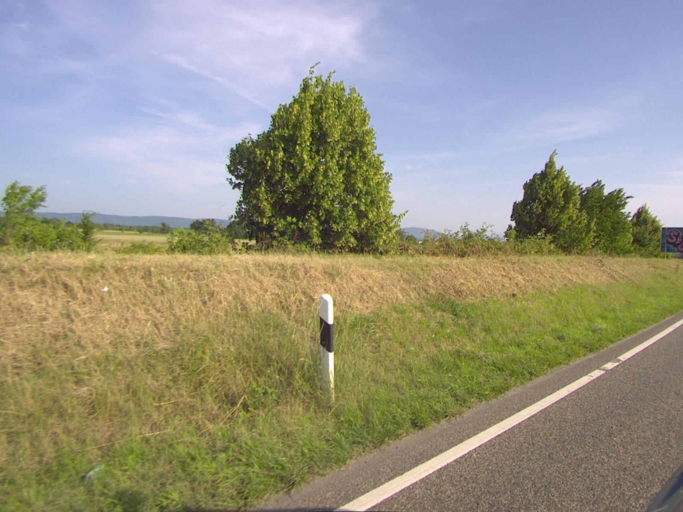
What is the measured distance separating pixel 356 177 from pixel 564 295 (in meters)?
5.44

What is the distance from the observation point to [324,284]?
566 centimetres

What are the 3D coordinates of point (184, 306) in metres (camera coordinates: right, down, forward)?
(-1.57, 0.48, 4.30)

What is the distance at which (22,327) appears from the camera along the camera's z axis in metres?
3.43

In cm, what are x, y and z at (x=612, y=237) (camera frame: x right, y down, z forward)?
(1792, -120, 2739)

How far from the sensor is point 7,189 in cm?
2680

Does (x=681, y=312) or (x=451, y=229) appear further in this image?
(x=451, y=229)

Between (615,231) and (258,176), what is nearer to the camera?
(258,176)

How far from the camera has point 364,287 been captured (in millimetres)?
6058

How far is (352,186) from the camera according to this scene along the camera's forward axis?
31.0 feet

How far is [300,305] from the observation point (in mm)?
5098

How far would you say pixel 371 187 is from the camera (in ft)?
31.4

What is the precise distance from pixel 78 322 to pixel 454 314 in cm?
497

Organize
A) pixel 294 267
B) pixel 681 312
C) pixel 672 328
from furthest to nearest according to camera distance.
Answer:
1. pixel 681 312
2. pixel 672 328
3. pixel 294 267

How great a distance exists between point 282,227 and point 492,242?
9.50 m

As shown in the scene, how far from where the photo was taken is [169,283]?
4425mm

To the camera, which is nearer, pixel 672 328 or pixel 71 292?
pixel 71 292

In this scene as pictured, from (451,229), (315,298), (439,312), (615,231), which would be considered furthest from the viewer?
(615,231)

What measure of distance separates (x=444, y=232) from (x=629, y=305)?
538 cm

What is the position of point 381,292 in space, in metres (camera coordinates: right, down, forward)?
(0.59, 0.51, 6.15)

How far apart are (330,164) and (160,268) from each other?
6.86m

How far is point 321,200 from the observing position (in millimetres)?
9017

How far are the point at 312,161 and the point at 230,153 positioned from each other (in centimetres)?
238
